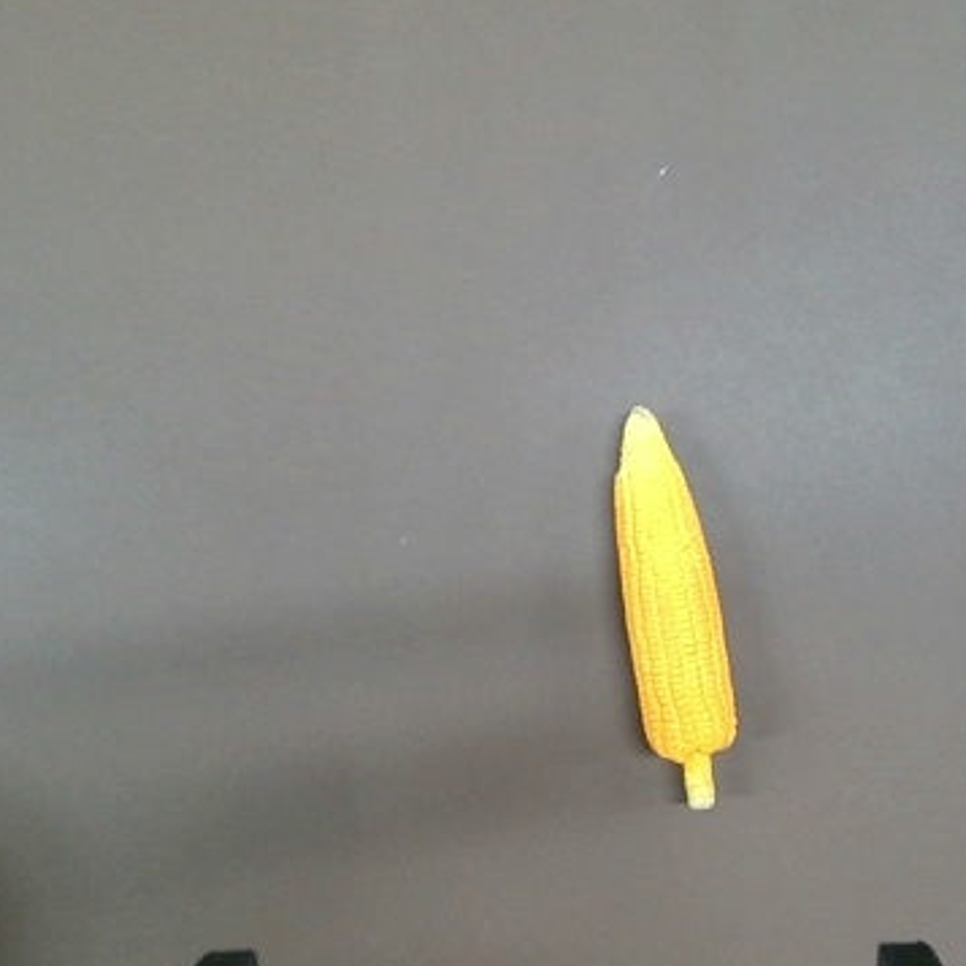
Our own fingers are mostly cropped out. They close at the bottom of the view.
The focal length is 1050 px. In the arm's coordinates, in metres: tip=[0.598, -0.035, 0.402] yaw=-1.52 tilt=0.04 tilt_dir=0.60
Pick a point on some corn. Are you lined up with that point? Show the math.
Corn: pixel (675, 626)
Where the gripper would land: (630, 638)
Gap right in the image ≈ 0.022 m
Gap up in the image ≈ 0.007 m
Image right, in the arm's axes = (cos(yaw), sin(yaw)) = (cos(-1.52), sin(-1.52)) = (0.051, -0.999)
Image up, in the arm's axes = (-sin(yaw), cos(yaw)) = (0.999, 0.051)
Move = gap right × image right + gap up × image up = 0.022 × (0.051, -0.999) + 0.007 × (0.999, 0.051) = (0.008, -0.022) m
Target = tip + move = (0.598, -0.035) + (0.008, -0.022) = (0.606, -0.057) m
Distance to move = √(0.008² + (-0.022)²) = 0.023 m
Lined up (within 0.02 m)? 0.023 ≥ 0.02, so no
